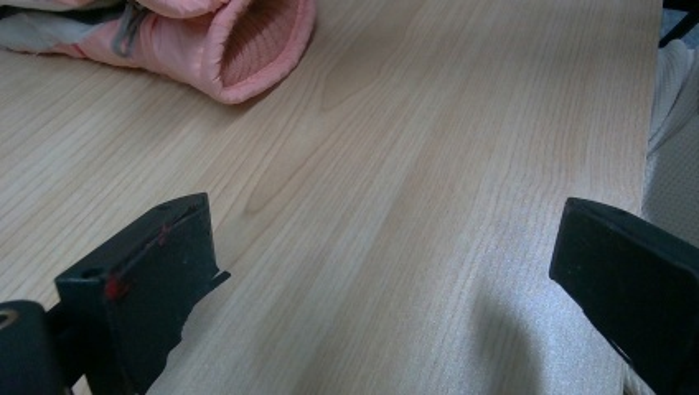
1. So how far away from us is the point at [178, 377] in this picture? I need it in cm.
around 10.5 cm
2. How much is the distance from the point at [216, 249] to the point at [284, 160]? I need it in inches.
around 1.7 in
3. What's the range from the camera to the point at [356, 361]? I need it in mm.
around 104 mm
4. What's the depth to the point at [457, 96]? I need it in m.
around 0.161 m
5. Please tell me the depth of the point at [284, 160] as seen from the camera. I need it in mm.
around 147 mm
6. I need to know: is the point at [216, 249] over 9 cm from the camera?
yes
